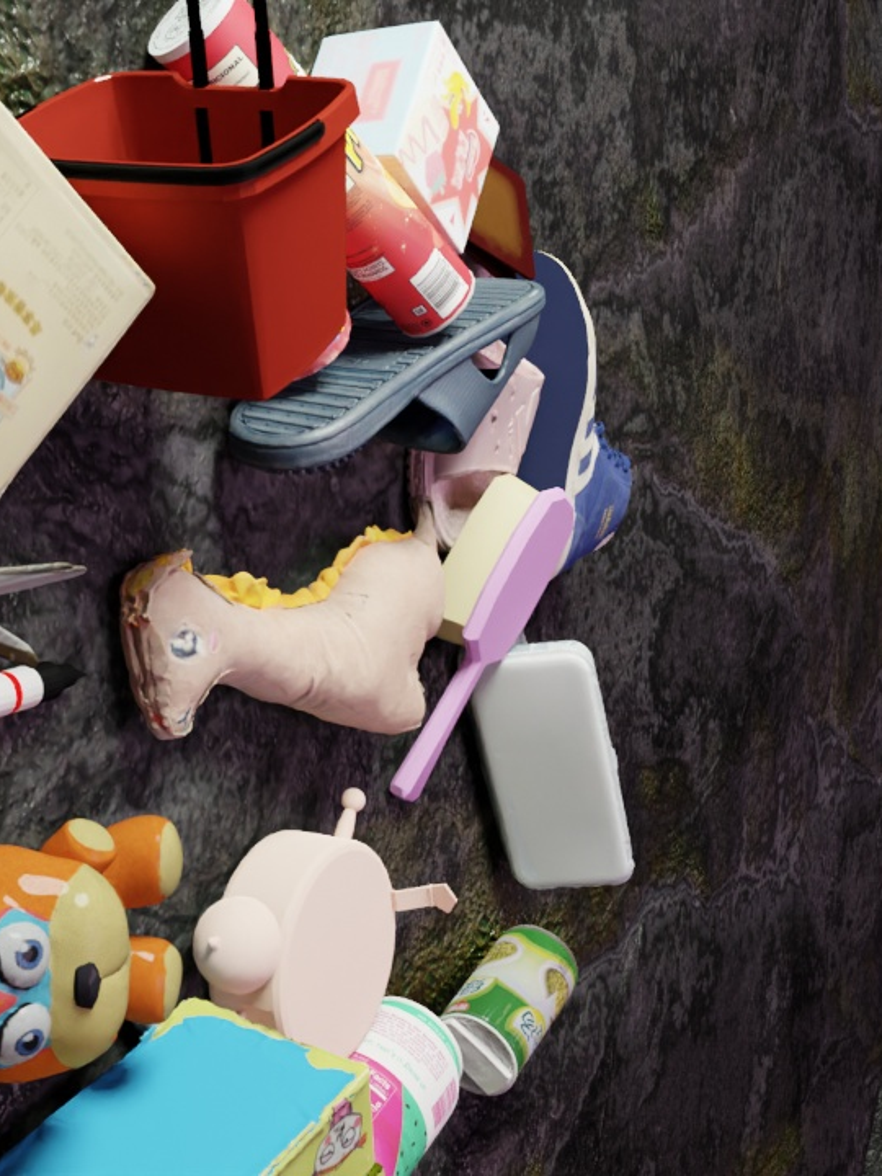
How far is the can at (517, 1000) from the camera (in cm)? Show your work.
Edge pixels: (560, 939), (462, 1086)
Physical span parallel to the image plane ≈ 12.8 cm
Apparent span = sqrt((560 - 462)^2 + (1086 - 939)^2) = 177 px
Focal length ≈ 1500 px
Depth = focal length * physical span / apparent span = 1500 * 12.8 / 177 = 108.5 cm
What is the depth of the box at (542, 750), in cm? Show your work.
Edge pixels: (522, 641), (578, 888)
Physical span parallel to the image plane ≈ 18.4 cm
Apparent span = sqrt((578 - 522)^2 + (888 - 641)^2) = 253 px
Depth = focal length * physical span / apparent span = 1500 * 18.4 / 253 = 109.1 cm
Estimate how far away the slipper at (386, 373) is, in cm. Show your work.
Edge pixels: (230, 411), (531, 347)
Physical span parallel to the image plane ≈ 18.0 cm
Apparent span = sqrt((531 - 230)^2 + (411 - 347)^2) = 308 px
Depth = focal length * physical span / apparent span = 1500 * 18.0 / 308 = 87.7 cm
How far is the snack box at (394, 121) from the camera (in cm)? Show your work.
Edge pixels: (321, 42), (467, 243)
Physical span parallel to the image plane ≈ 14.3 cm
Apparent span = sqrt((467 - 321)^2 + (243 - 42)^2) = 248 px
Depth = focal length * physical span / apparent span = 1500 * 14.3 / 248 = 86.5 cm
